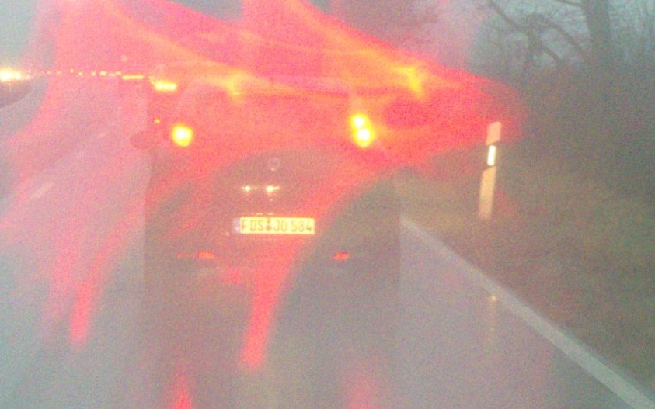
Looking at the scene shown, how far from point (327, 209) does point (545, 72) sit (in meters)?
9.46

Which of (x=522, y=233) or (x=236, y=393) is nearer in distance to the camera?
(x=236, y=393)

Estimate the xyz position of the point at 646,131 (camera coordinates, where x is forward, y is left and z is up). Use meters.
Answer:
(39.73, -4.75, 1.09)

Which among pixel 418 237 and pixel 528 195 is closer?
pixel 418 237

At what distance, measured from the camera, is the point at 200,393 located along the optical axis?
52.8 feet

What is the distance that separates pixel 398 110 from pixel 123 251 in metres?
1.87

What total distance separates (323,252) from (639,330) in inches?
79.1

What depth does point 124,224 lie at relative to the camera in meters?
16.2

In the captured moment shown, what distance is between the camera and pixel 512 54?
25.2 meters

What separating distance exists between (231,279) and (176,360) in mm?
595

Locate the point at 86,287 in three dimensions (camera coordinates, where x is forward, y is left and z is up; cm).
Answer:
(1627, 147, -50)

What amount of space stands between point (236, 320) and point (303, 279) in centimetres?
47

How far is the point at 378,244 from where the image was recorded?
16259mm

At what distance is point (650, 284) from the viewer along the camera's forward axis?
17350 millimetres

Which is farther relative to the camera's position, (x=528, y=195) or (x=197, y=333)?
(x=528, y=195)

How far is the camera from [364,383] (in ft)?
53.3

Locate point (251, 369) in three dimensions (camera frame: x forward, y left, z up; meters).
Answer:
(16.19, 0.46, -1.00)

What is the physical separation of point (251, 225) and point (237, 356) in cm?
81

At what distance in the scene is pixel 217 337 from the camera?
16.1m

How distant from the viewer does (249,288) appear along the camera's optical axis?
1617cm

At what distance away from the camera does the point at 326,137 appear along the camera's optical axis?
53.3 ft
